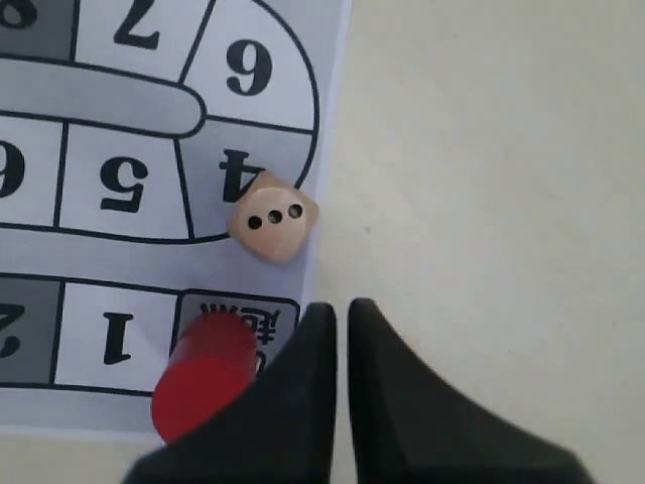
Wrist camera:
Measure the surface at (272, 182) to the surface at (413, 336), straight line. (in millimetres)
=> 103
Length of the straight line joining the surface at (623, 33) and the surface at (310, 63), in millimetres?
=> 152
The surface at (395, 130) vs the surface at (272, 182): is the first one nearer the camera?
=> No
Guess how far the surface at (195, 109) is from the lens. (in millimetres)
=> 215
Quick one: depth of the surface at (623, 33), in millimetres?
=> 240
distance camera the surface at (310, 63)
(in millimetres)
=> 220
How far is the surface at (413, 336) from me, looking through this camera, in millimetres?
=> 236
